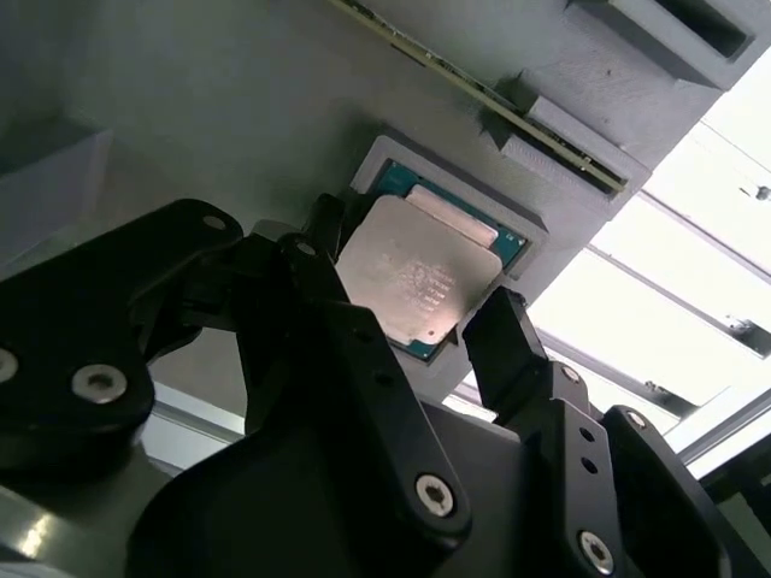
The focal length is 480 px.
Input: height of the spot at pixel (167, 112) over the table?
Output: 0.0 cm
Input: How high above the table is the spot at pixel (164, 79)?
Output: 0.0 cm
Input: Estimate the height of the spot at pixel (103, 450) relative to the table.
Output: 10.3 cm
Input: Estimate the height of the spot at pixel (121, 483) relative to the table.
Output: 10.4 cm
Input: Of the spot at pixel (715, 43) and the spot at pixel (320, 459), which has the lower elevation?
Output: the spot at pixel (715, 43)
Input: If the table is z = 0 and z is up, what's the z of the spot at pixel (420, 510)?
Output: 10.5 cm
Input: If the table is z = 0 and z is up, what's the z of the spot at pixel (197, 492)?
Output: 10.5 cm
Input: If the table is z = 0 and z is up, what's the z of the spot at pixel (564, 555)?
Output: 10.5 cm
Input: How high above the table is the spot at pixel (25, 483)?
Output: 10.8 cm
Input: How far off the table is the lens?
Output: 13.7 cm
